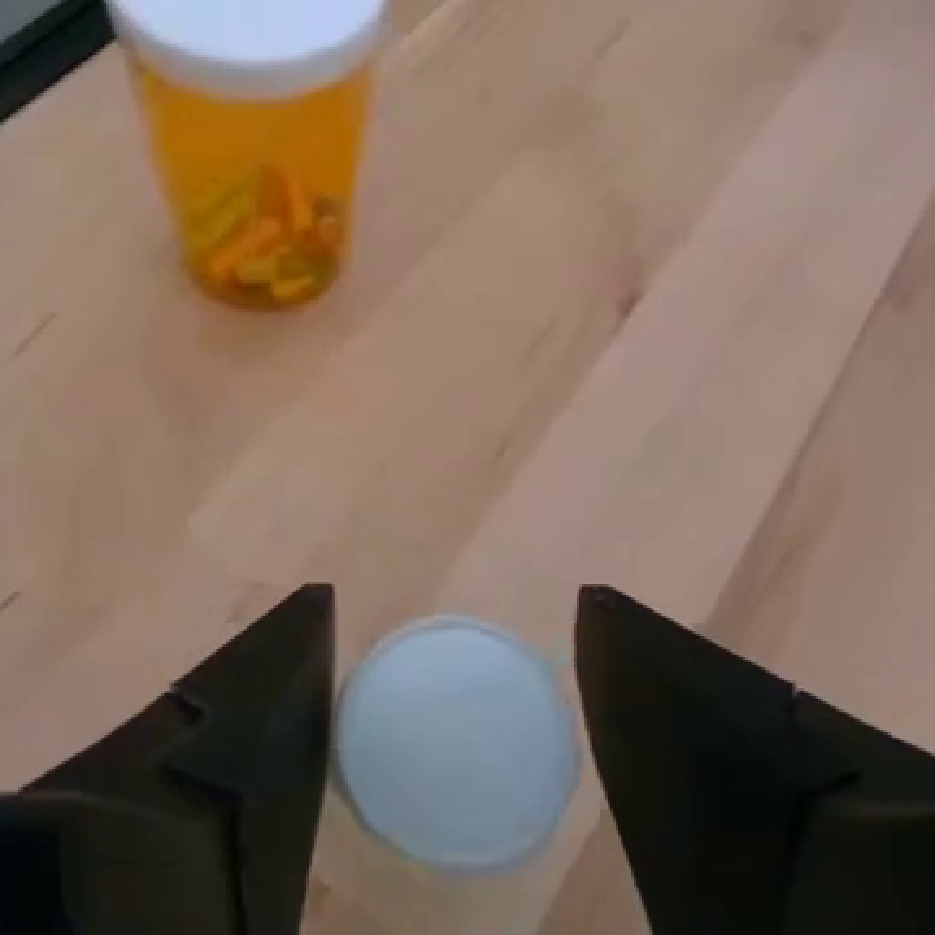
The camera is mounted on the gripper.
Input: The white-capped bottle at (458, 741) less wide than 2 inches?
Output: yes
